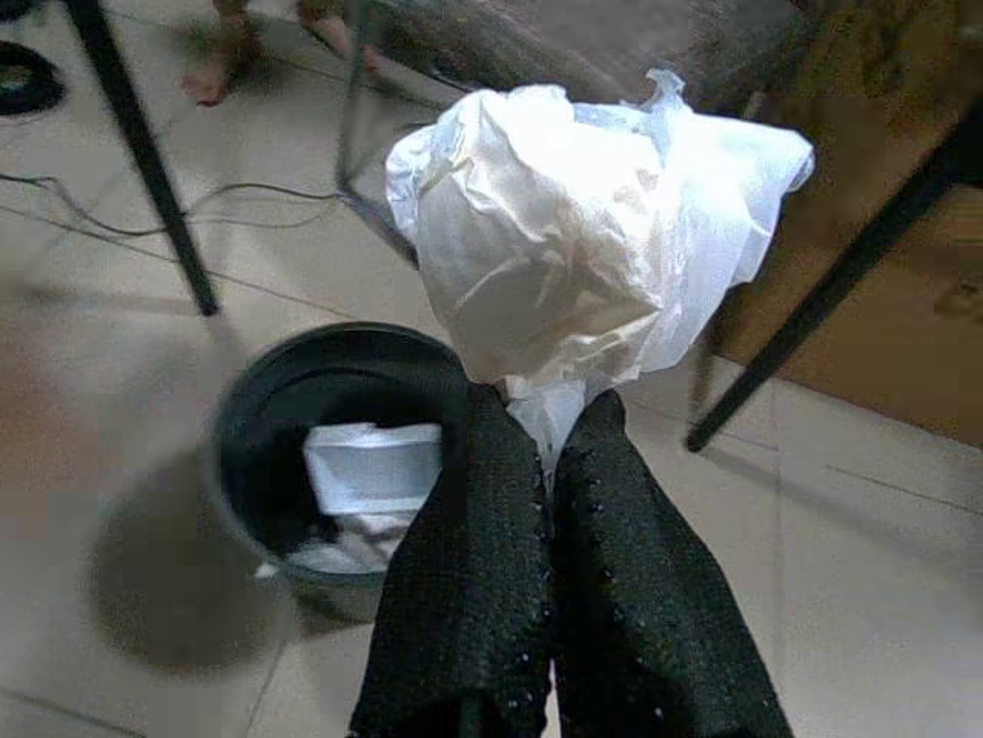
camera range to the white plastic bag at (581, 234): 7.7 cm.
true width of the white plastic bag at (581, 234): 4.8 cm.
